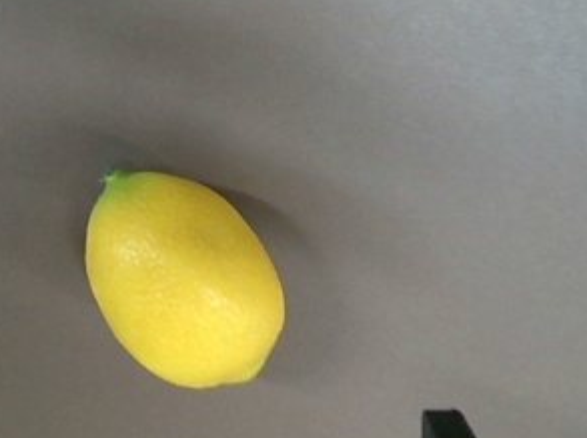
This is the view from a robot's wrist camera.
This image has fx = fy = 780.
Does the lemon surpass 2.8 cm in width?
yes

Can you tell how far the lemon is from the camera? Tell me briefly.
It's 27.1 cm away.

